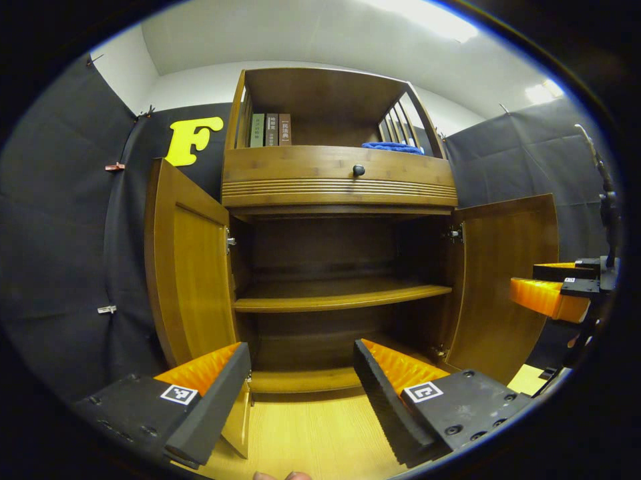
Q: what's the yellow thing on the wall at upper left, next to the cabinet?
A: a yellow letter F
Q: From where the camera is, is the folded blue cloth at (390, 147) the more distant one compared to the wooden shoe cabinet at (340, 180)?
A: yes
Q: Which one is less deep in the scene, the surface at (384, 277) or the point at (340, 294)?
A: the point at (340, 294)
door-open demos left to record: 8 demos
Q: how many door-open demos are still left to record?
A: There are 8 demos left to record.
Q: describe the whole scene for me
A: A brown wooden cabinet stands with both lower doors open and its shelves empty. There are books and a blue cloth in the open top section above a closed drawer. Dark fabric covers the walls around it, and black and orange gripper jaws reach in from the bottom.
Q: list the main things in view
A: wooden cabinet, books, blue cloth, yellow letter F, black curtains, gripper jaws
